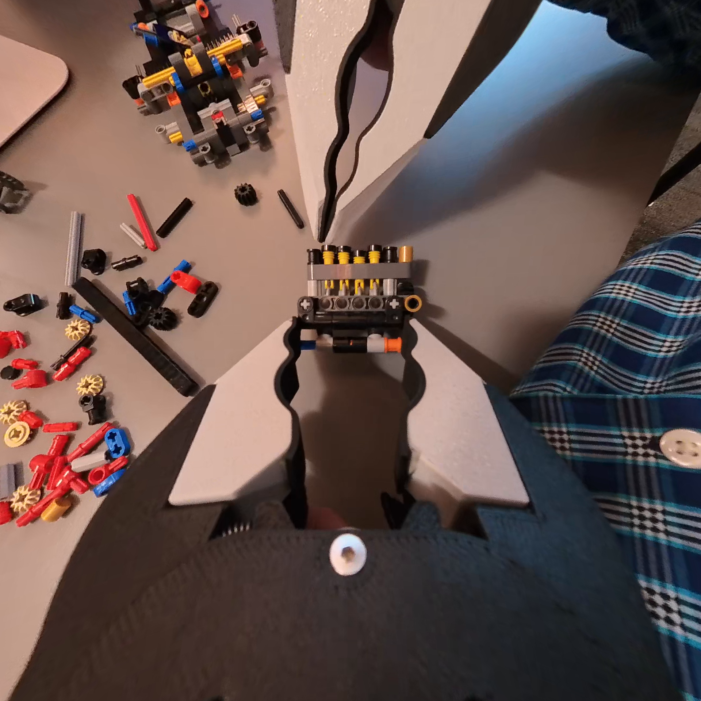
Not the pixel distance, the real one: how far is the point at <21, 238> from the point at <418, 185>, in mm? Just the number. 262
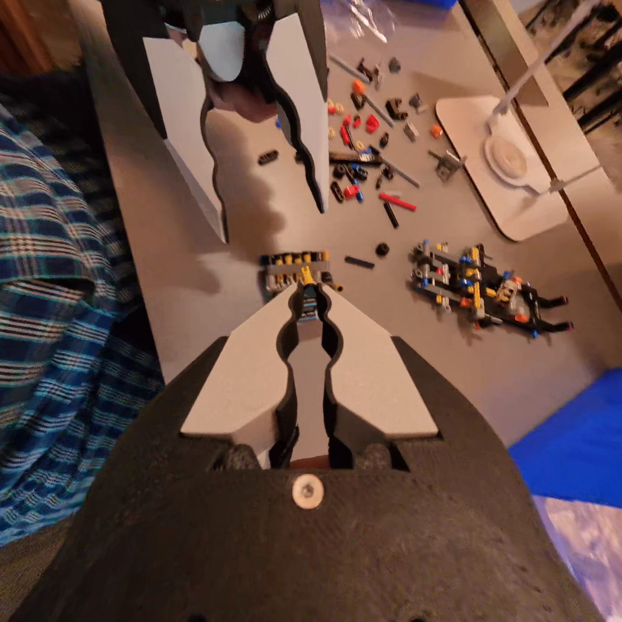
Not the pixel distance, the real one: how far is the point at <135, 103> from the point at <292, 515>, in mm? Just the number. 319
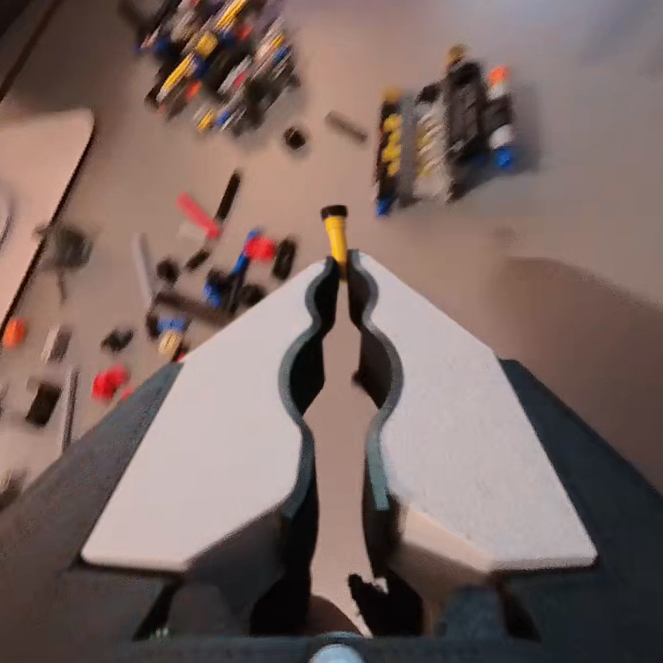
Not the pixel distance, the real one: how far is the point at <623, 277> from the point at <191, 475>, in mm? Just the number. 173
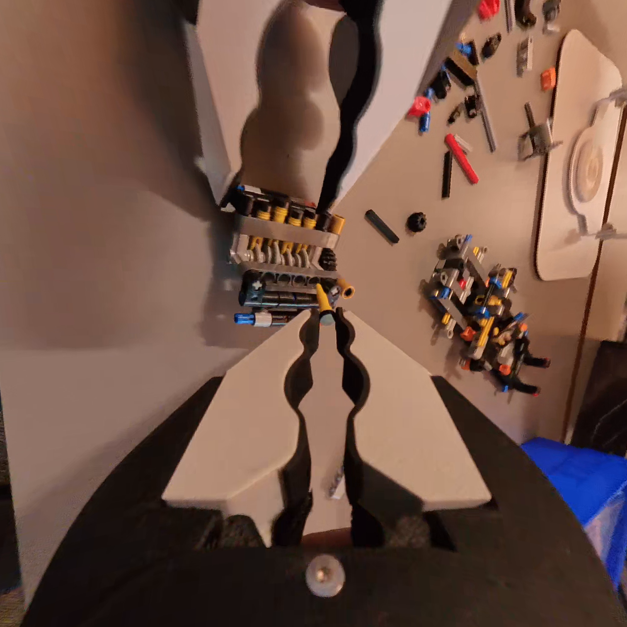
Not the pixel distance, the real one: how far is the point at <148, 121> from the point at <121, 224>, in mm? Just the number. 43
